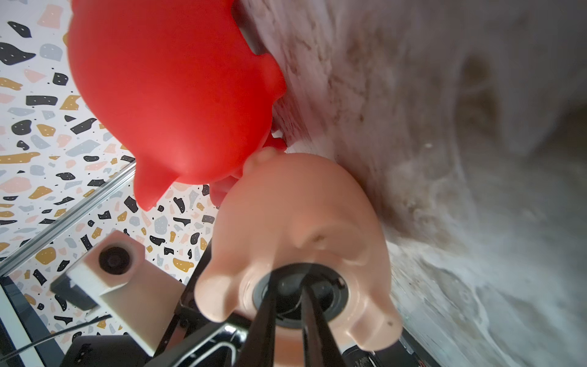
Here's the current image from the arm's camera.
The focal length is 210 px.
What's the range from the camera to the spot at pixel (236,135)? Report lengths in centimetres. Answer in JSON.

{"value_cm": 12.1}

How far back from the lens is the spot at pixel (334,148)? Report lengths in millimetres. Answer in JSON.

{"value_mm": 126}

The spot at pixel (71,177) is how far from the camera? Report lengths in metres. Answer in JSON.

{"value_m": 0.613}

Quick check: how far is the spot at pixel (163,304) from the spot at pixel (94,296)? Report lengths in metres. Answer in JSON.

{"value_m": 0.046}

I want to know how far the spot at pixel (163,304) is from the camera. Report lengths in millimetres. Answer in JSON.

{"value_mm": 167}

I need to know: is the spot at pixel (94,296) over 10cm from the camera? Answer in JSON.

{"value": true}

